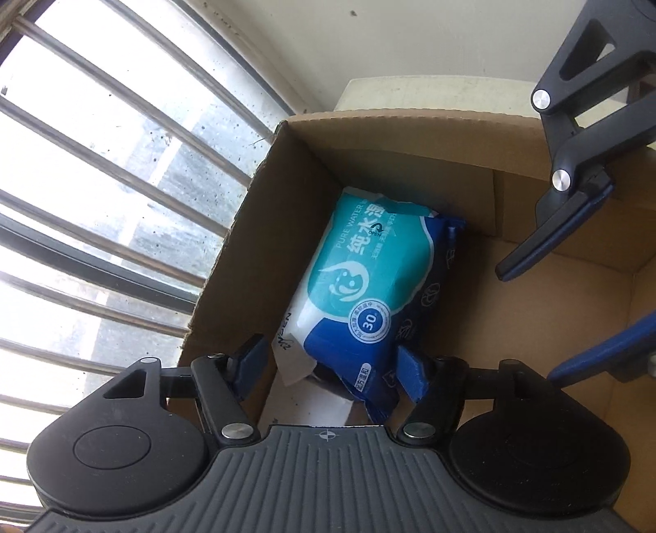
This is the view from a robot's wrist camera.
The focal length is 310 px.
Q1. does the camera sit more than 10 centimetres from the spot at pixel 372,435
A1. No.

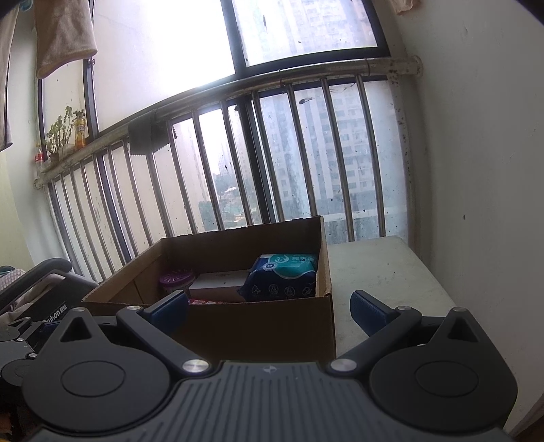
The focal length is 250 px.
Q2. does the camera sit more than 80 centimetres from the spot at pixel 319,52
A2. Yes.

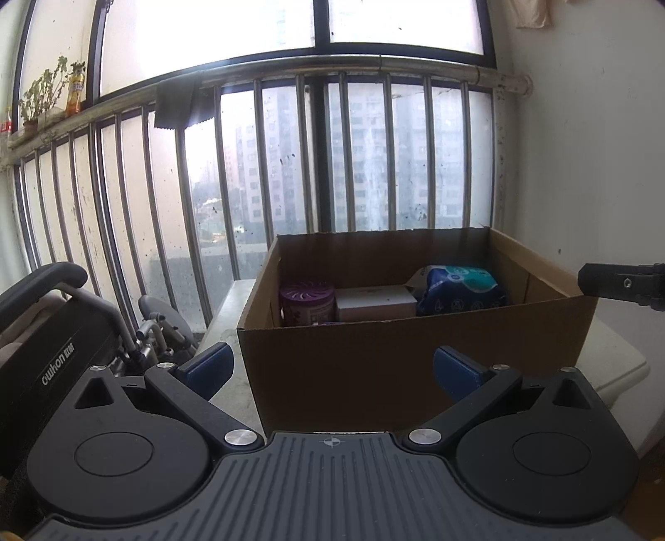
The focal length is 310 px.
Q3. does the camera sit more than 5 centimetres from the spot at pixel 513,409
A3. Yes.

